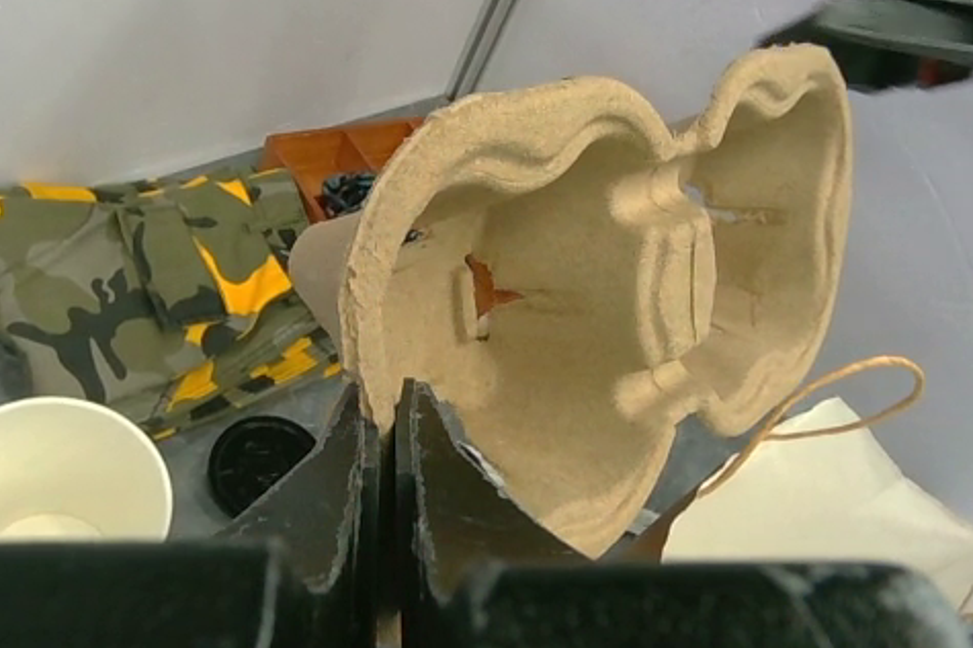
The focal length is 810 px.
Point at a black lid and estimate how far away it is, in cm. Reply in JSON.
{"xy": [259, 450], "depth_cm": 61.9}
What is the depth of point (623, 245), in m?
0.18
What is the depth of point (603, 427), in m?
0.19
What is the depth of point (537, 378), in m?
0.20
